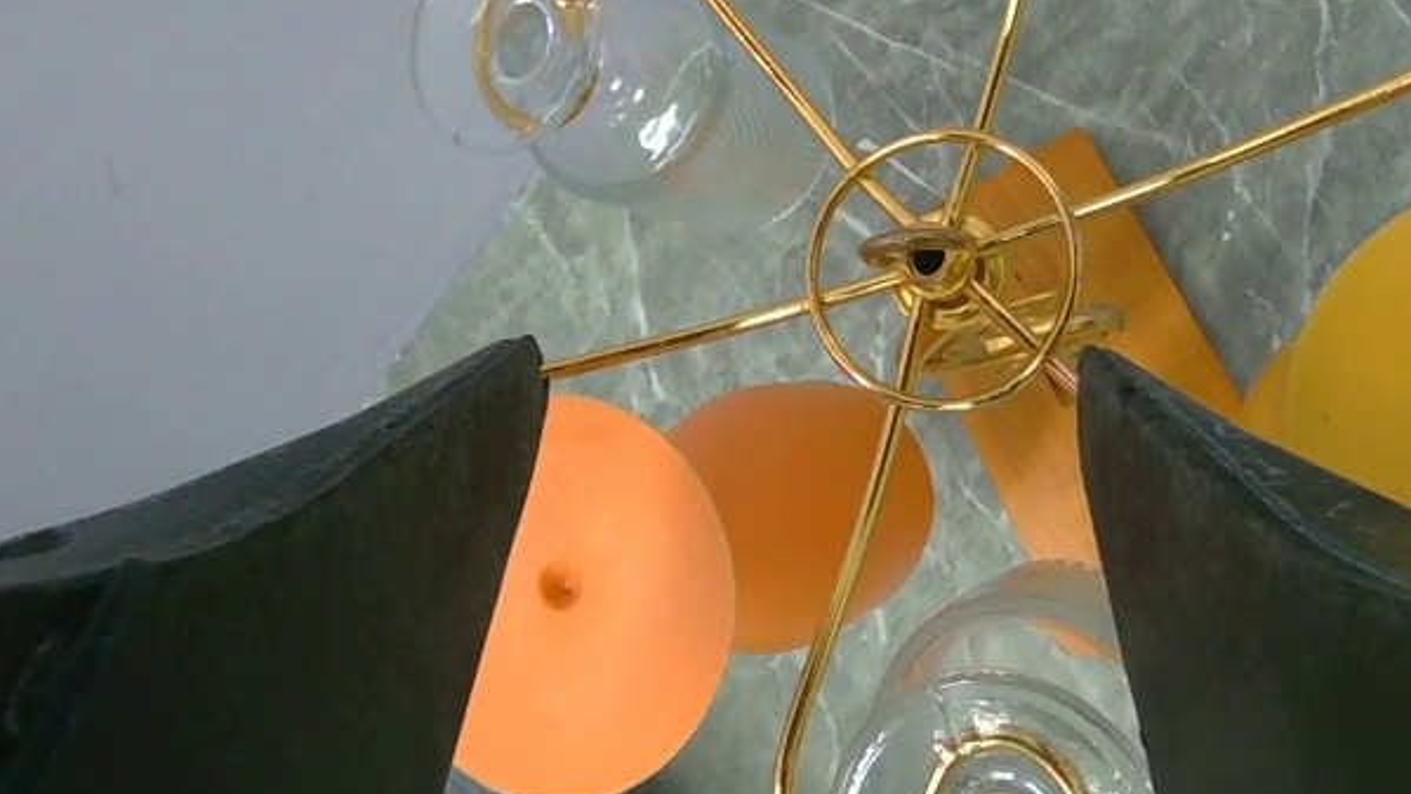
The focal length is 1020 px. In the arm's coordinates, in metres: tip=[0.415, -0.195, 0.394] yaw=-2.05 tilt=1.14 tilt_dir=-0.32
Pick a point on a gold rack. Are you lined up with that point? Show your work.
Gold rack: pixel (926, 257)
Where the gripper would land if lowered straight down: (1080, 452)
Error right in the image ≈ 0.005 m (measured parallel to the ground, though from here the point appears left of the landing spot)
Error up in the image ≈ 0.026 m
Image right, in the arm's axes = (cos(yaw), sin(yaw)) = (cos(-2.05), sin(-2.05)) = (-0.461, -0.887)
Image up, in the arm's axes = (-sin(yaw), cos(yaw)) = (0.887, -0.461)
Move = error right * image right + error up * image up = 0.005 * (-0.461, -0.887) + 0.026 * (0.887, -0.461) = (0.021, -0.016) m
Target = tip + move = (0.415, -0.195) + (0.021, -0.016) = (0.436, -0.211) m
Distance to move = sqrt(0.021^2 + (-0.016)^2) = 0.026 m
Lined up (within 0.02 m)? 0.026 >= 0.02, so no
